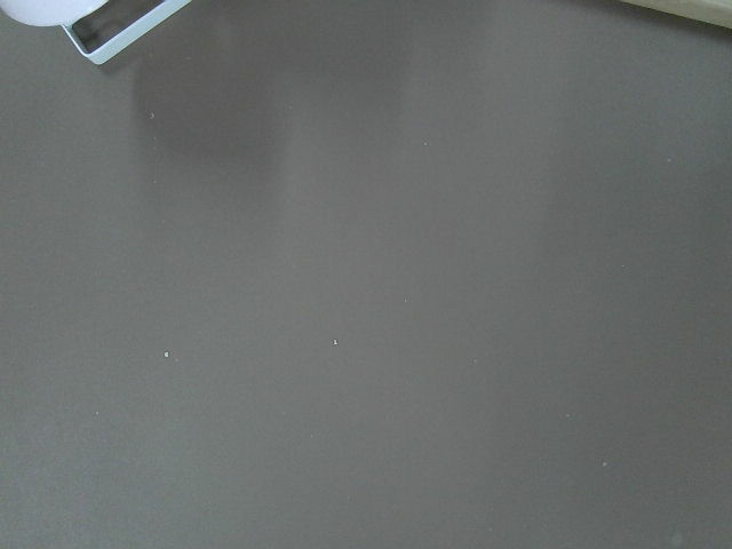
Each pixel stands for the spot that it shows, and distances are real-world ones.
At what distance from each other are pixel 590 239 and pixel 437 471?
0.181m

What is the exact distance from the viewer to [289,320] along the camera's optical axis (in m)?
0.343

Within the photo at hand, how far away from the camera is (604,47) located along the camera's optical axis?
1.121 ft

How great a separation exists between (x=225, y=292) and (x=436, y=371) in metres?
0.145

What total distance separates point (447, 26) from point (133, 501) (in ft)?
1.203

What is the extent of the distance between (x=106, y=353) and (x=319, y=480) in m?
0.160

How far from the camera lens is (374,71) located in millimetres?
339

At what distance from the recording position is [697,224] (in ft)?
1.137

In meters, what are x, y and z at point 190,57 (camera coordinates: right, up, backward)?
(-0.111, 0.139, -0.336)

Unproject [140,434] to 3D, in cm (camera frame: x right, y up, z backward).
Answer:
(-14.6, -10.1, -34.3)

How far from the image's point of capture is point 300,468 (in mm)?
346

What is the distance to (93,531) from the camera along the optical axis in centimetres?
34.4

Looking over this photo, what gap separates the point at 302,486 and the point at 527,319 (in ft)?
0.599

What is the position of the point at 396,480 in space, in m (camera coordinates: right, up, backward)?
(0.019, -0.133, -0.348)

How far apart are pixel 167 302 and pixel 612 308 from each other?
288 mm

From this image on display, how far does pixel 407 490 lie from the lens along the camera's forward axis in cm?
34.8

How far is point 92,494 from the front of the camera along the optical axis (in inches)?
13.52

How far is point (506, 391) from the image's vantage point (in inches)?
13.68
